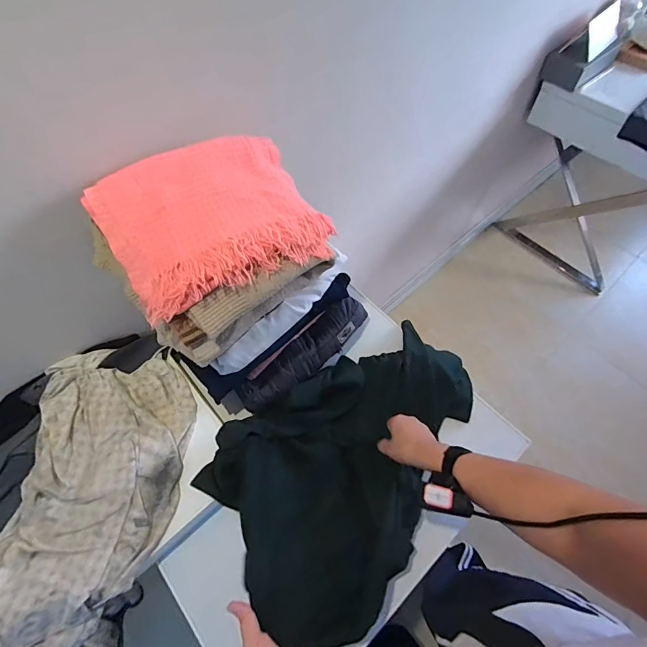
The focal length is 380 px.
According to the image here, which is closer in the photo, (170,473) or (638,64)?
(170,473)

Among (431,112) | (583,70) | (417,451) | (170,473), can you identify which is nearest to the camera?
(417,451)

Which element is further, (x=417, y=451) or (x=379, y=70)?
(x=379, y=70)

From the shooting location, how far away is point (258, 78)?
1570 mm

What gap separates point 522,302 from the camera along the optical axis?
63.03 inches

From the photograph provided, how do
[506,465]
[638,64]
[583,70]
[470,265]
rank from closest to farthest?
[506,465]
[583,70]
[638,64]
[470,265]

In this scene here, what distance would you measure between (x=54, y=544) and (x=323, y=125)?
5.618ft

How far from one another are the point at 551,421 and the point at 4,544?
59.57 inches

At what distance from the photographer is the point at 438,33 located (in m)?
1.36

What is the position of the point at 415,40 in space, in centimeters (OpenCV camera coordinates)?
(35.5, -108.6, 140.6)

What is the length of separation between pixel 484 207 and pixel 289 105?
0.99 meters

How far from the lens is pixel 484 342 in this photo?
1444mm

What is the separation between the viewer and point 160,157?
499 millimetres

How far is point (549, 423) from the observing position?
4.507 feet

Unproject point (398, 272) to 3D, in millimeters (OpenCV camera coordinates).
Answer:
(367, -250, 1831)

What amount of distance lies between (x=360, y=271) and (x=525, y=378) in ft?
2.82

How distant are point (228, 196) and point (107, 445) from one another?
0.44 metres

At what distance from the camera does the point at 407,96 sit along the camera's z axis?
1.54 meters

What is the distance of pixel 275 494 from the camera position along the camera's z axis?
58.5 cm

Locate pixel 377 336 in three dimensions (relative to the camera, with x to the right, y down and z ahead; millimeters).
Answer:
(116, 25, 807)

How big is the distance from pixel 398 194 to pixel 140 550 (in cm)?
166.3

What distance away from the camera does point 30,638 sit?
519mm

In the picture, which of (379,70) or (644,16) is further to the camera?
(379,70)
